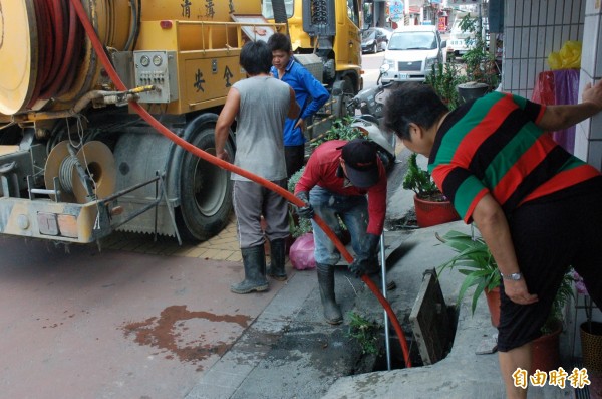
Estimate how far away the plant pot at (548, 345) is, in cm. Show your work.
Endpoints: (553, 324), (551, 370)
Actual size ≈ 21.2 cm
Apparent size = sqrt((553 - 551)^2 + (370 - 324)^2) = 46 px
Focal length ≈ 600 px
Depth = focal length * actual size / apparent size = 600 * 21.2 / 46 = 276.5 cm
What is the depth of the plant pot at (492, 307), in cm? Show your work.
Endpoints: (488, 289), (496, 327)
Actual size ≈ 20.3 cm
Apparent size = sqrt((496 - 488)^2 + (327 - 289)^2) = 39 px
Depth = focal length * actual size / apparent size = 600 * 20.3 / 39 = 312.3 cm
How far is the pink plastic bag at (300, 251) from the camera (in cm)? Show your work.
Endpoints: (304, 234), (304, 270)
Actual size ≈ 31.3 cm
Apparent size = 270 - 234 = 36 px
Depth = focal length * actual size / apparent size = 600 * 31.3 / 36 = 521.7 cm
